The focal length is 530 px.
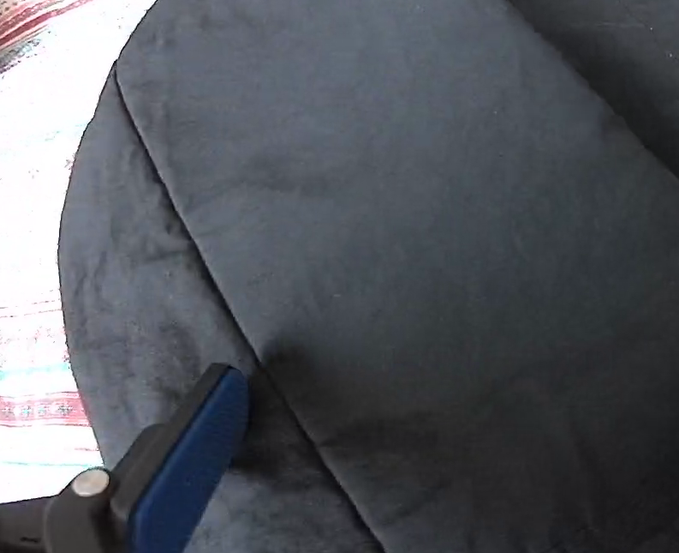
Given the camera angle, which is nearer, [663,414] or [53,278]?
[663,414]

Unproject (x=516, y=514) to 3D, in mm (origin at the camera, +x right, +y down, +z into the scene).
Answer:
(31, 45, 88)

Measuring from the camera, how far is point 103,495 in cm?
7.4

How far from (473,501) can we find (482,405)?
19 mm

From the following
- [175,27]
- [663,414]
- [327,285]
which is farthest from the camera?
[175,27]

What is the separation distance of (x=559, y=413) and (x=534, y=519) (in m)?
0.02

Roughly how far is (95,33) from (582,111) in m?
0.31

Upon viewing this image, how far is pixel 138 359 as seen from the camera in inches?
5.34

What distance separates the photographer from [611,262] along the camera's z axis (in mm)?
100

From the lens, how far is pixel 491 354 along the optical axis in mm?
102

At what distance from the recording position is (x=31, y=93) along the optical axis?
28.0 cm

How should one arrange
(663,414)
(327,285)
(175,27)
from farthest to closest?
(175,27), (327,285), (663,414)

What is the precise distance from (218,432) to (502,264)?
69 mm

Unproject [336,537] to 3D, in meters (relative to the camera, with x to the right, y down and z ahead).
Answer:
(-0.003, 0.054, 0.100)

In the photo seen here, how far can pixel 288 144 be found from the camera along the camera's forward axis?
13.8cm

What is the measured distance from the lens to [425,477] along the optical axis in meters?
0.10

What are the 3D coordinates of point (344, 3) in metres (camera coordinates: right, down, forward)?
(-0.001, -0.085, 0.150)

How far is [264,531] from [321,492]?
1.7 cm

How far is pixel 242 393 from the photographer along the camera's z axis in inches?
4.51

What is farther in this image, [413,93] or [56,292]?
[56,292]

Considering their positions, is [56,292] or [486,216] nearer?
[486,216]

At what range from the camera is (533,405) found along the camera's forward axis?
0.10 m

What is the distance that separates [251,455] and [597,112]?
11.5 centimetres
